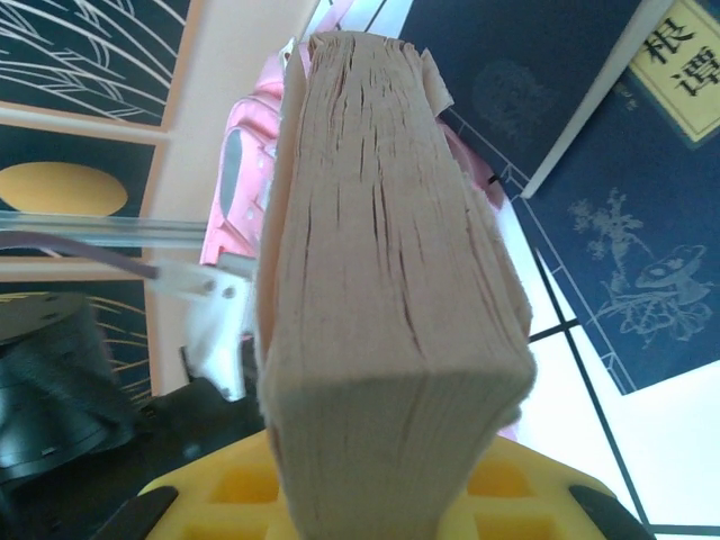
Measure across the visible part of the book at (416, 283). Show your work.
True span ≈ 3.3 cm
Endpoints: (256, 288), (519, 281)
Apparent span = √((519 − 256)² + (288 − 281)²) = 263 px
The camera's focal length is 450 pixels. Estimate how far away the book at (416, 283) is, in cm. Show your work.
Depth = focal length × true span / apparent span = 450 × 3.3 / 263 = 5.6 cm
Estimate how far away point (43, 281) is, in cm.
73.1
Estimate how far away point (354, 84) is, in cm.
8.2
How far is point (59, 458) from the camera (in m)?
0.183
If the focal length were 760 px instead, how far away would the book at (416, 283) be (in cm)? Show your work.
Depth = focal length × true span / apparent span = 760 × 3.3 / 263 = 9.5 cm
